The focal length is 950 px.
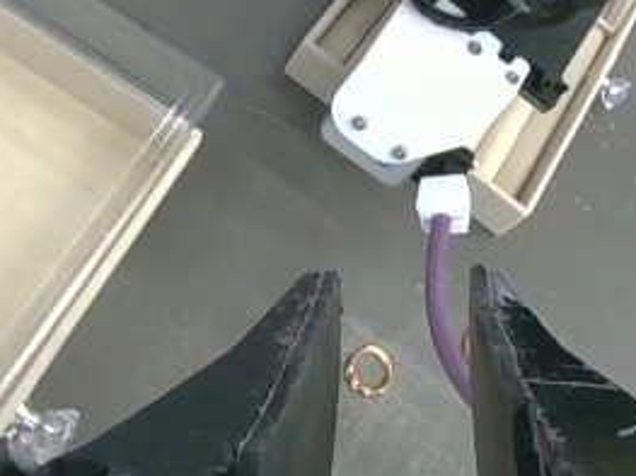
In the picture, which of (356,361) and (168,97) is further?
(356,361)

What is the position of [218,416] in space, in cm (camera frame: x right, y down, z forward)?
(-0.9, 1.6, 9.0)

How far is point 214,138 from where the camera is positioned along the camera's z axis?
0.428 meters

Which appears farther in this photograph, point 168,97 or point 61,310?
point 168,97

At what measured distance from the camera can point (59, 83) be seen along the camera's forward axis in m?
0.360

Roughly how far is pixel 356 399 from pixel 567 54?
0.563 feet

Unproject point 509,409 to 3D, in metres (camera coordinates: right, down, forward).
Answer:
(0.019, 0.017, 0.092)

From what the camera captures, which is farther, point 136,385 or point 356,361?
point 356,361

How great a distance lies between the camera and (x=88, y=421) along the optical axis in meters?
0.370

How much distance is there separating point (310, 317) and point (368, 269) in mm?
313

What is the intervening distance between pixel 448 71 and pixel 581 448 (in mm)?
306

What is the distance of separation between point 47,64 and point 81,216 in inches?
2.29

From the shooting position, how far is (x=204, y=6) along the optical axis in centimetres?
45.0

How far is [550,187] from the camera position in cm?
48.3

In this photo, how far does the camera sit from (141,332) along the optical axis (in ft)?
1.276

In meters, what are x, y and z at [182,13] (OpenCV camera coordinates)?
(-0.063, -0.106, 0.444)

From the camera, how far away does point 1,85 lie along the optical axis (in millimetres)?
356

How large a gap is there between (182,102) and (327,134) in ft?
0.231

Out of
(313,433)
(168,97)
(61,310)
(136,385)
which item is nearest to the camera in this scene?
(313,433)

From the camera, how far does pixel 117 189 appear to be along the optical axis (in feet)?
1.143

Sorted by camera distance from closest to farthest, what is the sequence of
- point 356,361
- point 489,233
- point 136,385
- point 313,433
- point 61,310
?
point 313,433 < point 61,310 < point 136,385 < point 356,361 < point 489,233

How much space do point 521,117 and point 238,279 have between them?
0.559 ft

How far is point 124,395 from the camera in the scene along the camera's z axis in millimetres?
379
